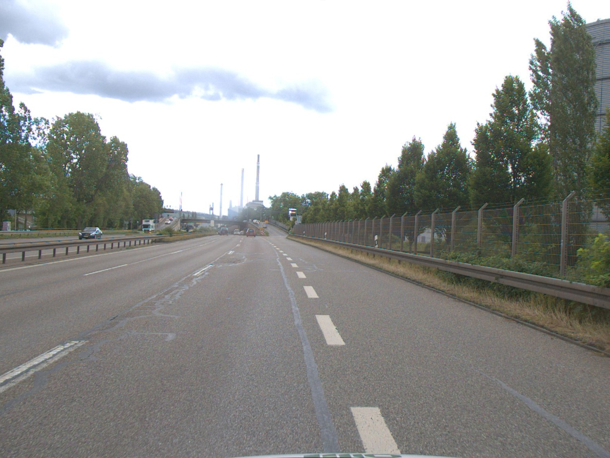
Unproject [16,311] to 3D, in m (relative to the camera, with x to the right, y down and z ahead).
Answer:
(-5.17, 1.41, 11.18)

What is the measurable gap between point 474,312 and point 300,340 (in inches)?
183

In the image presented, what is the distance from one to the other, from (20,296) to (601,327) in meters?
11.7

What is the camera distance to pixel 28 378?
631 centimetres

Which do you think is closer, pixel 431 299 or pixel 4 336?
pixel 4 336

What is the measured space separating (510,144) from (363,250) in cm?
1239

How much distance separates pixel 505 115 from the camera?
22493 mm

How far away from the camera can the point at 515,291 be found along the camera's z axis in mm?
12860

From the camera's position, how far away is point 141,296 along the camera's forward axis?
13.8 meters

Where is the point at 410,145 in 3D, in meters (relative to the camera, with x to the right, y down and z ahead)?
(6.64, -4.99, 38.42)

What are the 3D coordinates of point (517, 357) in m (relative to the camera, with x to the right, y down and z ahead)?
(2.63, 1.52, 7.57)

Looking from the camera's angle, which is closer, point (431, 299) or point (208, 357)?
point (208, 357)

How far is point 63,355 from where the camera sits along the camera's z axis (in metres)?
7.43

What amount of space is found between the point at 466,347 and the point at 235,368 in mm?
3225

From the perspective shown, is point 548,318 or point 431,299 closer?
point 548,318

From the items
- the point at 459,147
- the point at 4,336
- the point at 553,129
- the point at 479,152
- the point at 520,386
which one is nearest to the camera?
the point at 520,386

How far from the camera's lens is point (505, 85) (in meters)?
22.7

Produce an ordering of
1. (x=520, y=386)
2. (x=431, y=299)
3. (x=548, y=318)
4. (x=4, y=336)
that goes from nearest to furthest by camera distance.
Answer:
(x=520, y=386)
(x=4, y=336)
(x=548, y=318)
(x=431, y=299)

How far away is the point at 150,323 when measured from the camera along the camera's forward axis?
9.97 meters

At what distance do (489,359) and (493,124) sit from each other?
16.4 meters

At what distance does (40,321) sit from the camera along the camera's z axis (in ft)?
33.3

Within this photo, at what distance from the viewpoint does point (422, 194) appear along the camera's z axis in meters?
30.0

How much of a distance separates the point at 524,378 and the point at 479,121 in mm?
17773
